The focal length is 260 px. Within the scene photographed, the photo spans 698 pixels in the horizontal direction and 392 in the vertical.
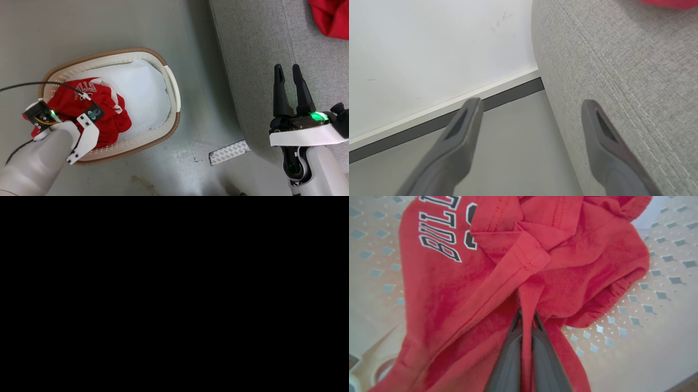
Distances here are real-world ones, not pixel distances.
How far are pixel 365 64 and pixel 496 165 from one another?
1.071 ft

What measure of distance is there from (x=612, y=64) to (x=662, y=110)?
0.046 meters

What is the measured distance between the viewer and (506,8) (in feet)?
1.542

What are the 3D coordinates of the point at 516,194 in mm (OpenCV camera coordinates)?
(-14, 179, 470)

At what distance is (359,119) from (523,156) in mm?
388

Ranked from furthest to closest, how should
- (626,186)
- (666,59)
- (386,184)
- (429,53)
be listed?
(386,184)
(429,53)
(666,59)
(626,186)

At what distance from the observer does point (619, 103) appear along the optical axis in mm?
139

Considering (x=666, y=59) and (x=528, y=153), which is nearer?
(x=666, y=59)

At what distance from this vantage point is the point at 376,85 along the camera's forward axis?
21.06 inches

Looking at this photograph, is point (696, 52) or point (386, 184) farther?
point (386, 184)

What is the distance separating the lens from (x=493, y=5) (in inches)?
18.25

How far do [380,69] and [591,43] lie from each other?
1.562 feet

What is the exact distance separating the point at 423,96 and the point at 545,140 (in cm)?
29.0

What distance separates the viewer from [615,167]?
0.073 m

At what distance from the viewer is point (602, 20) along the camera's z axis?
0.174 m

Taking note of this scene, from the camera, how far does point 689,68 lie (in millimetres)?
116

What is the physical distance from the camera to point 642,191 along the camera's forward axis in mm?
64

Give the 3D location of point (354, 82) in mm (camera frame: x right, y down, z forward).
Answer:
(-345, -33, 520)

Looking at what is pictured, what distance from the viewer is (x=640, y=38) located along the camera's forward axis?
0.144 m

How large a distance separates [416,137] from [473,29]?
0.331 meters

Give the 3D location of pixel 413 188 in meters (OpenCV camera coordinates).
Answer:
(-0.029, 0.024, 0.069)

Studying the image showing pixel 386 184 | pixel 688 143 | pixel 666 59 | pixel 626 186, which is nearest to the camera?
pixel 626 186
